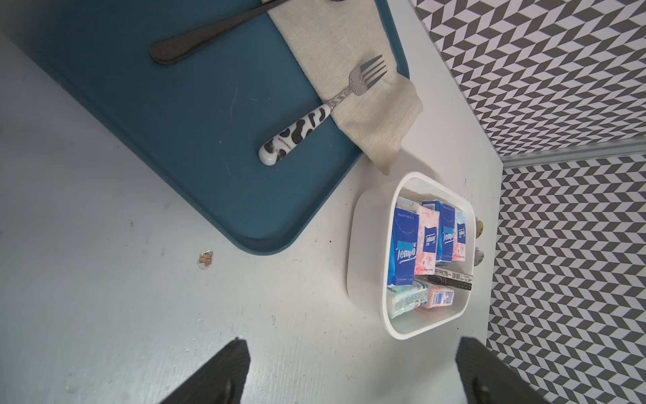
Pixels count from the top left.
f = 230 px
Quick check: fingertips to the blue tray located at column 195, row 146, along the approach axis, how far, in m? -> 0.098
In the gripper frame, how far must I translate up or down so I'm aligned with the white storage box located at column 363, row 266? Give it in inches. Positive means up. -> -2.6
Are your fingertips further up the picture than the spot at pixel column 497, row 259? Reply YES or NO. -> NO
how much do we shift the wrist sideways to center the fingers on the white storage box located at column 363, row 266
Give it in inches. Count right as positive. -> 1.1
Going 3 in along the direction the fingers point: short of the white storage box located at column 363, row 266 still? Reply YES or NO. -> YES
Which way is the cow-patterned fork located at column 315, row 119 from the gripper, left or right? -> left
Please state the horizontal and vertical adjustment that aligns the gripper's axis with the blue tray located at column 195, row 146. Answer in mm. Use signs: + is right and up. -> (-100, 55)
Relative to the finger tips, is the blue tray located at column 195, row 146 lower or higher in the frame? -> higher
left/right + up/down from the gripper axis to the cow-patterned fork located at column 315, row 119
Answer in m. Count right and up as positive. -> (-0.021, 0.066)
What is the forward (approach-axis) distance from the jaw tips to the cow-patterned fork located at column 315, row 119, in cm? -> 16.1
